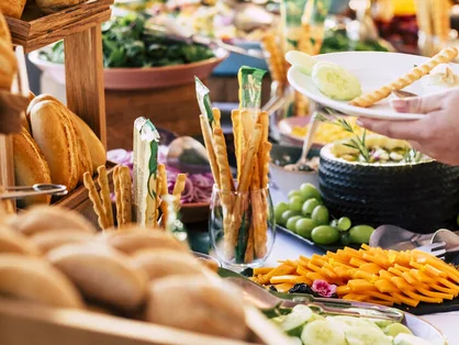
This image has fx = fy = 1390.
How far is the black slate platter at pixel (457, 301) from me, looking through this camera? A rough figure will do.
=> 5 feet
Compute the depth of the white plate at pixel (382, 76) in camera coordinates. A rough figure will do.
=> 6 feet
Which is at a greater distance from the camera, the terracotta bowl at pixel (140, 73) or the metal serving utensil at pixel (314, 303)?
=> the terracotta bowl
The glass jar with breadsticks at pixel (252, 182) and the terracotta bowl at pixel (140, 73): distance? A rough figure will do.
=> 2 feet
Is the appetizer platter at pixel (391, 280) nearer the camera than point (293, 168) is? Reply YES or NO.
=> YES
